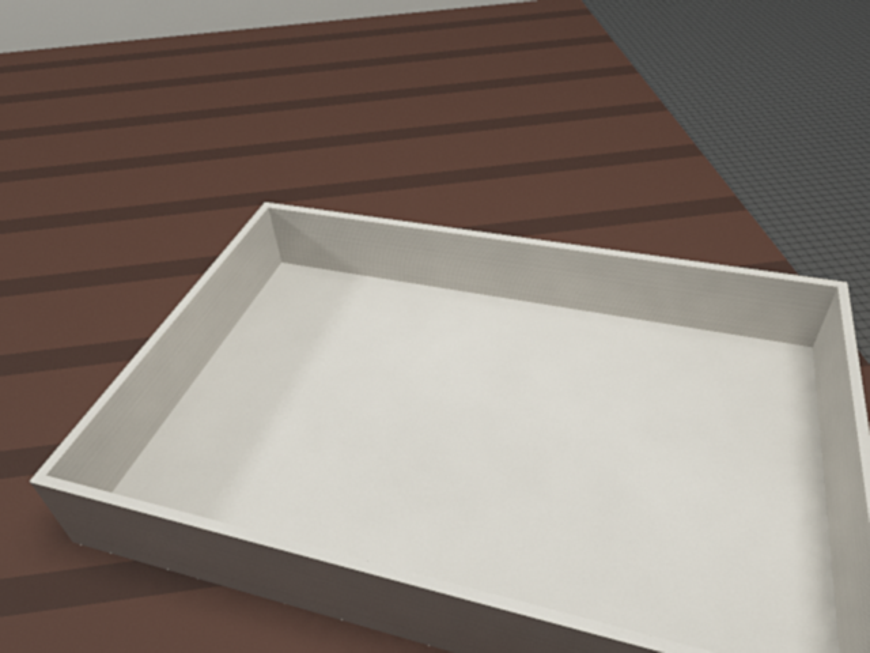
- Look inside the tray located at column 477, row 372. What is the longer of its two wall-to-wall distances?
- 23.0 centimeters
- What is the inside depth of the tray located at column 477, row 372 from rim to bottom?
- 3.1 centimeters
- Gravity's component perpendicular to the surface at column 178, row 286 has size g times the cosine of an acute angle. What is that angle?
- 0 degrees
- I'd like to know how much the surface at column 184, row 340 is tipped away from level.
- 90 degrees
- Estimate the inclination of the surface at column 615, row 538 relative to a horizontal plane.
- 0 degrees
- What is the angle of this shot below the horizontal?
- 43 degrees
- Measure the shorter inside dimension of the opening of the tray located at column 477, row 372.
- 14.8 centimeters
